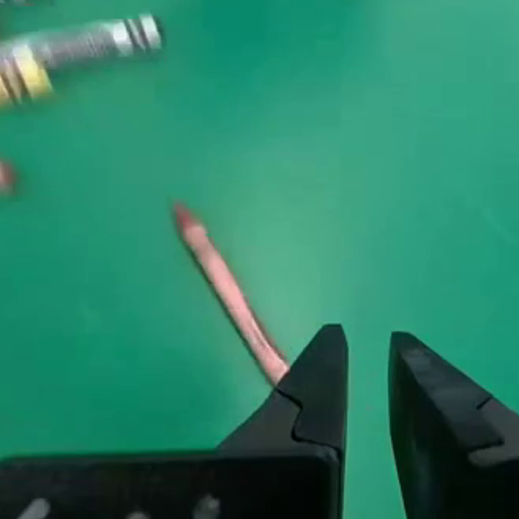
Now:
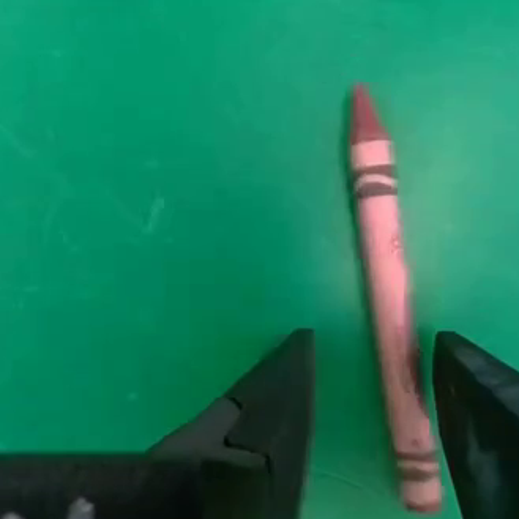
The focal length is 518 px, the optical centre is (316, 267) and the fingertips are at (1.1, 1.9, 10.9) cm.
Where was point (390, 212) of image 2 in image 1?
[219, 261]
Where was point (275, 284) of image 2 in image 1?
[172, 328]
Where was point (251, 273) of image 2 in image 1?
[156, 327]
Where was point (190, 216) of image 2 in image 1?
[106, 308]
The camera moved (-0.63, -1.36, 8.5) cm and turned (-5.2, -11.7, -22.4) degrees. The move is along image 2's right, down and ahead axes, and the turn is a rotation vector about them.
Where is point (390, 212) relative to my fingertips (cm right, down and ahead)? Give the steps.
Match in image 1: (219, 261)
Lens distortion: small
Without the rotation = (219, 261) rotated by (5.2, 11.7, 22.4) degrees = (342, 199)
Shift in x = 342 - 390 = -48 px
Pixels from centre = 342 - 316 = 26 px
Depth = (focal length * move right - pixels from centre * move ahead) / shift = (518 * (-0.63) - 26 * 8.5) / (-48) = (-326.34 - 221) / (-48) = -547.34 / (-48) = 11.4 cm
Right of the camera = (x - centre x) * depth / focal length = (390 - 316) * 11.4 / 518 = 1.6 cm
Down from the camera = (y - centre y) * depth / focal length = (212 - 267) * 11.4 / 518 = -1.2 cm
Offset = (right, down, depth) - fingertips = (1.6, -1.2, 11.4) - (1.1, 1.9, 10.9) = (0.5, -3.1, 0.5) cm
Between the fingers? no
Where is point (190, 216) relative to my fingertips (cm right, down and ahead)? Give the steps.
Match in image 1: (106, 308)
Lens distortion: small
Without the rotation = (106, 308) rotated by (5.2, 11.7, 22.4) degrees = (227, 202)
Shift in x = 227 - 190 = 37 px
Pixels from centre = 227 - 316 = -89 px
Depth = (focal length * move right - pixels from centre * move ahead) / shift = (518 * (-0.63) - (-89) * 8.5) / 37 = (-326.34 - (-756.5)) / 37 = 430.16 / 37 = 11.6 cm
Right of the camera = (x - centre x) * depth / focal length = (190 - 316) * 11.6 / 518 = -2.8 cm
Down from the camera = (y - centre y) * depth / focal length = (216 - 267) * 11.6 / 518 = -1.1 cm
Offset = (right, down, depth) - fingertips = (-2.8, -1.1, 11.6) - (1.1, 1.9, 10.9) = (-3.9, -3.0, 0.7) cm
Between the fingers? no
